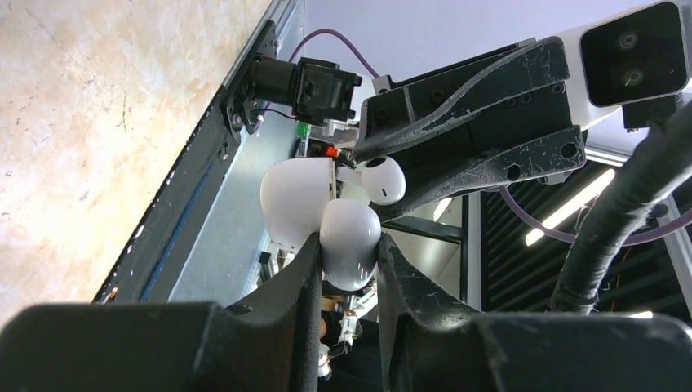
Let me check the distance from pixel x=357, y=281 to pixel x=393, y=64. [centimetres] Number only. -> 78
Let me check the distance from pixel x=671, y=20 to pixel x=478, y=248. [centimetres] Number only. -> 463
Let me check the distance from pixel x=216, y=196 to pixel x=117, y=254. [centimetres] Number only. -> 20
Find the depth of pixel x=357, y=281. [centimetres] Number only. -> 13
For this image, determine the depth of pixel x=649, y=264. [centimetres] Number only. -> 229
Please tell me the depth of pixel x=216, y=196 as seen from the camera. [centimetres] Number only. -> 49
